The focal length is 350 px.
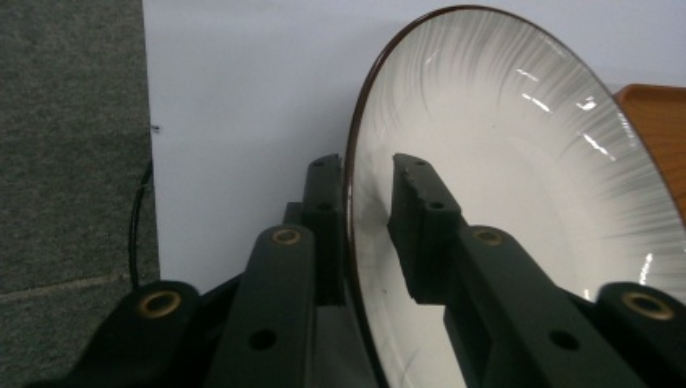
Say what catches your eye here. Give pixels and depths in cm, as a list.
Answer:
- tray [659,122]: 23.0 cm
- plate [518,162]: 16.6 cm

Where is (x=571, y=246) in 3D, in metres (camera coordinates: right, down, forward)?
(0.108, 0.025, 0.165)

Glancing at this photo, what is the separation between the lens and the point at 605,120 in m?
0.168

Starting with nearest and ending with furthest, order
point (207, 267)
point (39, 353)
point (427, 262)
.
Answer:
1. point (427, 262)
2. point (207, 267)
3. point (39, 353)

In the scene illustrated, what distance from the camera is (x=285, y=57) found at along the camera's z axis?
14.1cm

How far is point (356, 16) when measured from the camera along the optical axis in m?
0.160

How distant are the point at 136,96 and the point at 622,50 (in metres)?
0.832

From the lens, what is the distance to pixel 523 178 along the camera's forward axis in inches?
6.51

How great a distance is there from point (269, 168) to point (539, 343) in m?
0.102

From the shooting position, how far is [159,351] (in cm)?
4.9

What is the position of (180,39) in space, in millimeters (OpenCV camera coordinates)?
(-58, -56, 125)

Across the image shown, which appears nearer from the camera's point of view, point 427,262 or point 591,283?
point 427,262

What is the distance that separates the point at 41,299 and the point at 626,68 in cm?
86.3

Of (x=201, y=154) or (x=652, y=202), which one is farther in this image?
(x=652, y=202)

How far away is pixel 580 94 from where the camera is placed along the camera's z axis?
0.168 m

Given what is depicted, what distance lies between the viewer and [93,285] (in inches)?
25.30

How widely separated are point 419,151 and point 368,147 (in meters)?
0.032

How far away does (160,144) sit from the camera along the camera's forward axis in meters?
0.115
